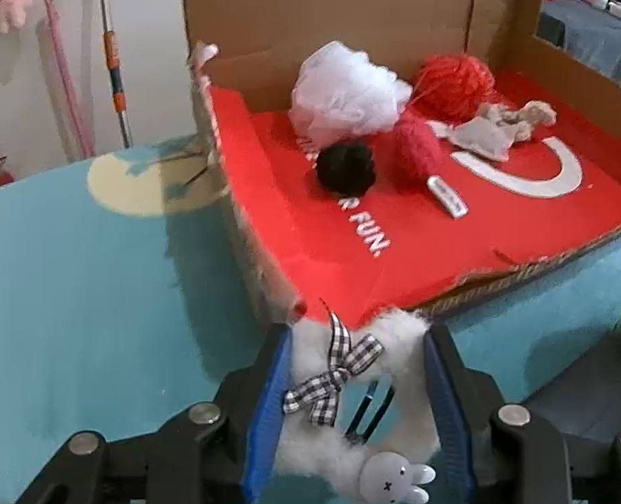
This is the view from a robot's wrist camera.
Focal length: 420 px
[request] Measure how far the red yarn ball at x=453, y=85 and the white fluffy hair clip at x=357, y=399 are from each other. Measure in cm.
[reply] It's about 32.1 centimetres.
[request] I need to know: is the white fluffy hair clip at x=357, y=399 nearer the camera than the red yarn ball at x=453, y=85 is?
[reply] yep
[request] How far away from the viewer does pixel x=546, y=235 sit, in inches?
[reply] That's 10.0 inches.
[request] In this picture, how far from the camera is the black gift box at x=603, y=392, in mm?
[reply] It's about 114 millimetres away.
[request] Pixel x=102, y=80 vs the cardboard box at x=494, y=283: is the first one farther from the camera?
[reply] yep
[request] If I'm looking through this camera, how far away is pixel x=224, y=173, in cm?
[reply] Somewhere near 19.5 centimetres.
